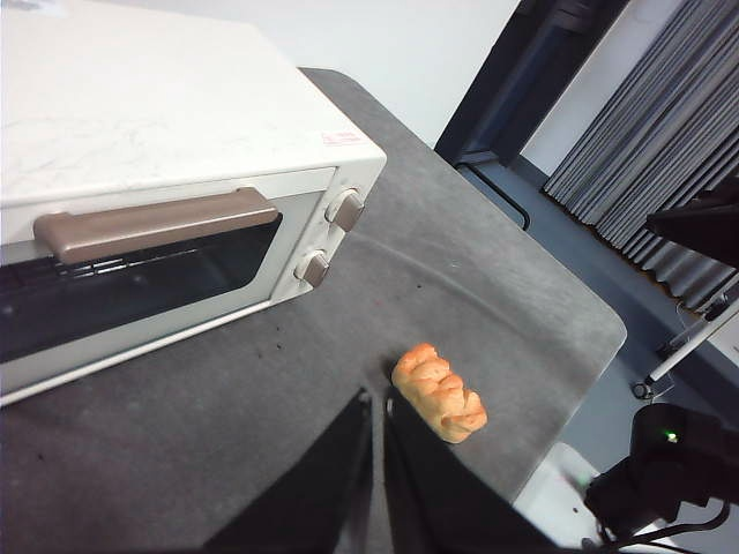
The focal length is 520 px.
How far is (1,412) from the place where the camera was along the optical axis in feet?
1.187

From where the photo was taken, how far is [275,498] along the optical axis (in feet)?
0.251

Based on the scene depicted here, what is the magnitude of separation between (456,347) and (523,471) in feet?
0.532

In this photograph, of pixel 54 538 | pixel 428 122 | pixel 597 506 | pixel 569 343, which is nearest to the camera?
pixel 54 538

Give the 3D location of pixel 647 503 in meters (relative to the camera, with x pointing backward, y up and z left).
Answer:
(-0.489, -0.210, -0.250)

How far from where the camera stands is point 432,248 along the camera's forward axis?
0.798 metres

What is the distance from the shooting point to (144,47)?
0.385m

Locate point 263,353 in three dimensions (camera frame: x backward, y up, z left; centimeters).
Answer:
(-50.5, -7.3, 11.0)

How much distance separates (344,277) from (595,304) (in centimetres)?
50.8

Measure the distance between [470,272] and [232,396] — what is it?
450mm

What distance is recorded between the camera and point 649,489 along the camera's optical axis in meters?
0.481

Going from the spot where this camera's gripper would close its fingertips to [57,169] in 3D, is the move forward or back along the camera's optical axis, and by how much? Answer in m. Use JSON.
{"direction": "forward", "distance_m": 0.137}

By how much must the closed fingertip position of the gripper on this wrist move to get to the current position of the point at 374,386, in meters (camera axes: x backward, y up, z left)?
(-0.422, -0.083, 0.005)

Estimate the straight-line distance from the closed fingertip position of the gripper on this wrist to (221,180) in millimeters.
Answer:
244

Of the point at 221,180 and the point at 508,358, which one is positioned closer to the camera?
the point at 221,180

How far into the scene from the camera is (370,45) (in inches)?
45.29

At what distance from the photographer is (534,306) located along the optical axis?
818 mm

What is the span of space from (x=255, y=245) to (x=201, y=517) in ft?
0.668

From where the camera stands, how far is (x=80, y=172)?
26.6 cm

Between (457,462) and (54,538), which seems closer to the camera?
(457,462)

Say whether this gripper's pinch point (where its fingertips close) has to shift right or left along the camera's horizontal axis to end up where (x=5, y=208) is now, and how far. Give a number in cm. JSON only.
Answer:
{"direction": "left", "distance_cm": 17.0}

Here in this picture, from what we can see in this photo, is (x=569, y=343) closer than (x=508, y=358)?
No

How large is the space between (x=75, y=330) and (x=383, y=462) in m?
0.310

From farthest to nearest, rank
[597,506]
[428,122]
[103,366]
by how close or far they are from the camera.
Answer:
[428,122] → [597,506] → [103,366]

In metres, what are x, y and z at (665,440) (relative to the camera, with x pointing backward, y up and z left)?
(-0.477, -0.148, -0.260)

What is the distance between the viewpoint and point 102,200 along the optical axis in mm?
272

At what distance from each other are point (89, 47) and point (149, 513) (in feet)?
1.040
